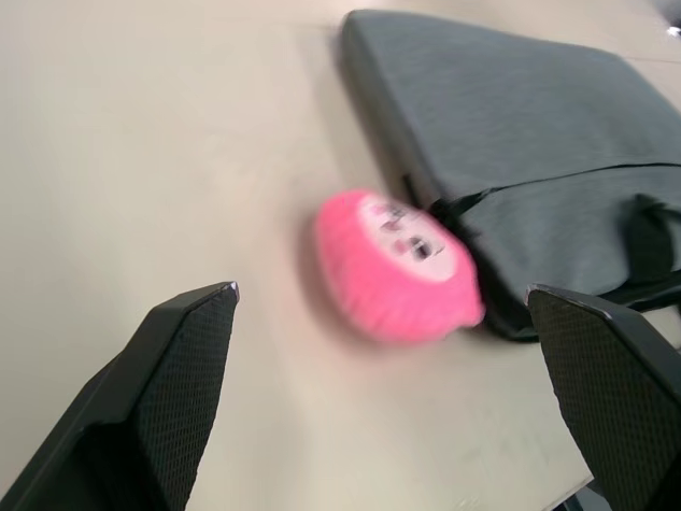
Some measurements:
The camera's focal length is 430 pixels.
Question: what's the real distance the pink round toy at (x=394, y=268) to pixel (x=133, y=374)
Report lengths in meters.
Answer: ~0.147 m

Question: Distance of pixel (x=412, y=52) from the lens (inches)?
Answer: 12.5 in.

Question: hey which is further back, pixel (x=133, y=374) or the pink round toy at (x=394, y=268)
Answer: The pink round toy at (x=394, y=268), it's more distant.

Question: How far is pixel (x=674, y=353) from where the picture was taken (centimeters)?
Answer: Roughly 6.5 cm from the viewpoint.

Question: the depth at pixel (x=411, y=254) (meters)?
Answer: About 0.205 m from the camera.

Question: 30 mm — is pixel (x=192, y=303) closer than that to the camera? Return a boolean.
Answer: False

